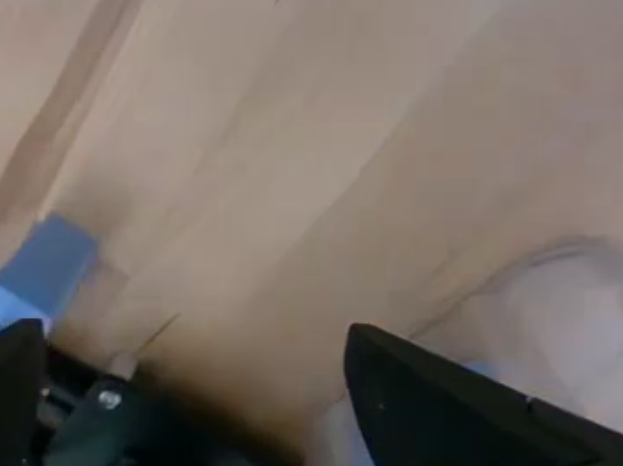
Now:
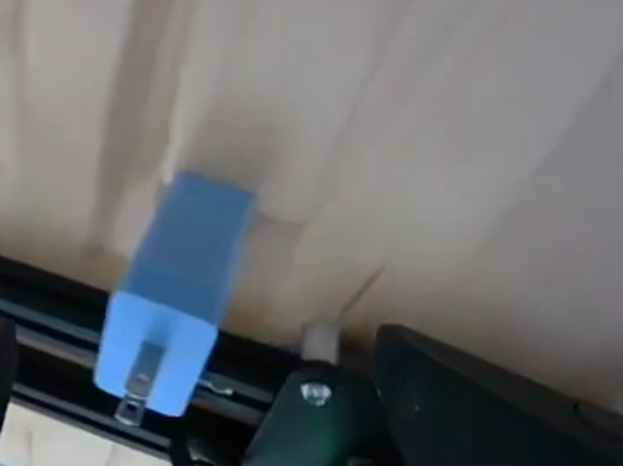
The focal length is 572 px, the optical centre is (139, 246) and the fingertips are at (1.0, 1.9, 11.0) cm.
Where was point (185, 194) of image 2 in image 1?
[51, 231]
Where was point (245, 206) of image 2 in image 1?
[90, 250]
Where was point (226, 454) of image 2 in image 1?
[33, 450]
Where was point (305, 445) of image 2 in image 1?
[94, 443]
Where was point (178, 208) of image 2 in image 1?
[44, 241]
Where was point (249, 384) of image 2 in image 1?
[63, 387]
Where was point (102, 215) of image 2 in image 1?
out of view
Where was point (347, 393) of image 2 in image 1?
[135, 402]
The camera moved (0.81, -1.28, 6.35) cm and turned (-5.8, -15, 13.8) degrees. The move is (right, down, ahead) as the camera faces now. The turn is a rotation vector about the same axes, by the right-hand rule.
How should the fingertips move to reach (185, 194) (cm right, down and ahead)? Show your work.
Same point in image 1: (51, 231)
Lens distortion: small
With the camera's turn undone = (51, 231) rotated by (5.8, 15, -13.8) degrees = (192, 177)
Parallax in y = 177 - 194 = -17 px
Pixels from centre = 177 - 246 = -69 px
Depth = (focal length × move down - pixels from centre × move ahead) / parallax = (572 × (-1.28) - (-69) × 6.35) / (-17) = (-732.16 - (-438.15)) / (-17) = -294.01 / (-17) = 17.3 cm
Right of the camera = (x - centre x) × depth / focal length = (185 - 139) × 17.3 / 572 = 1.4 cm
Down from the camera = (y - centre y) × depth / focal length = (194 - 246) × 17.3 / 572 = -1.6 cm
Offset = (right, down, depth) - fingertips = (1.4, -1.6, 17.3) - (1.0, 1.9, 11.0) = (0.4, -3.5, 6.3) cm
Between the fingers? no
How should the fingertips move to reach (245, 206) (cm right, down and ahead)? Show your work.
Same point in image 1: (90, 250)
Lens distortion: small
With the camera's turn undone = (90, 250) rotated by (5.8, 15, -13.8) degrees = (235, 185)
Parallax in y = 185 - 206 = -21 px
Pixels from centre = 185 - 246 = -61 px
Depth = (focal length × move down - pixels from centre × move ahead) / parallax = (572 × (-1.28) - (-61) × 6.35) / (-21) = (-732.16 - (-387.35)) / (-21) = -344.81 / (-21) = 16.4 cm
Right of the camera = (x - centre x) × depth / focal length = (245 - 139) × 16.4 / 572 = 3.0 cm
Down from the camera = (y - centre y) × depth / focal length = (206 - 246) × 16.4 / 572 = -1.1 cm
Offset = (right, down, depth) - fingertips = (3.0, -1.1, 16.4) - (1.0, 1.9, 11.0) = (2.0, -3.0, 5.4) cm
Between the fingers? no
